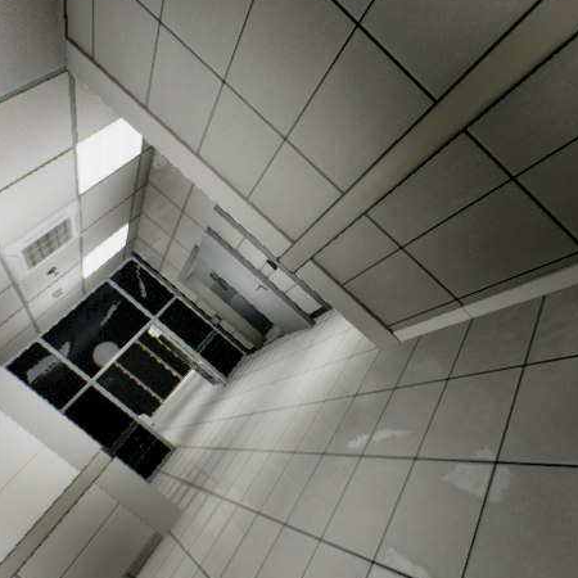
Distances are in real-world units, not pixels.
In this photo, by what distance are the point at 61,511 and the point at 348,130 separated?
4622 millimetres

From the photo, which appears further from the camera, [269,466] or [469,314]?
[269,466]

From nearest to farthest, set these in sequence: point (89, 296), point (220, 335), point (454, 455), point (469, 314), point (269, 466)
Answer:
point (454, 455)
point (469, 314)
point (269, 466)
point (89, 296)
point (220, 335)

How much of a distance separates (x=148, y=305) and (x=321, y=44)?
758cm

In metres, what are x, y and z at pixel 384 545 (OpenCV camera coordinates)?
(0.43, 1.13, 1.87)

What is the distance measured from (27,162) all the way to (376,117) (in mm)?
3145

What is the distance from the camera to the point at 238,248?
621 cm

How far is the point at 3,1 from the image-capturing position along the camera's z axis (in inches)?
90.6

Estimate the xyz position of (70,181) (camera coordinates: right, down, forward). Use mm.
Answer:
(-2324, -1156, 4419)

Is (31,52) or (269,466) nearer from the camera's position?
(31,52)

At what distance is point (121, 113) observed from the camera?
10.3ft

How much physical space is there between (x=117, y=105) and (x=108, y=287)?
601 centimetres

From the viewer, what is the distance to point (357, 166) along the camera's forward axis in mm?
2273

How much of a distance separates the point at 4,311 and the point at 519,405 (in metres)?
6.15

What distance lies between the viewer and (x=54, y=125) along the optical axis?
11.5 ft

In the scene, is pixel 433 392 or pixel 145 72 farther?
pixel 145 72

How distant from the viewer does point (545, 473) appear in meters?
1.46

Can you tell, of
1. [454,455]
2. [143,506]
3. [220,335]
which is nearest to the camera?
[454,455]

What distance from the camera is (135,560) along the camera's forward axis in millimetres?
4539

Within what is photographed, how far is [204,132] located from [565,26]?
2.13 metres

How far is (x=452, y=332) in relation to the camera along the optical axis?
2671mm

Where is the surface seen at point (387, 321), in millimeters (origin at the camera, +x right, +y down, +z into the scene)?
(768, 245, 3177)

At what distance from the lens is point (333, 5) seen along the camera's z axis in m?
1.73
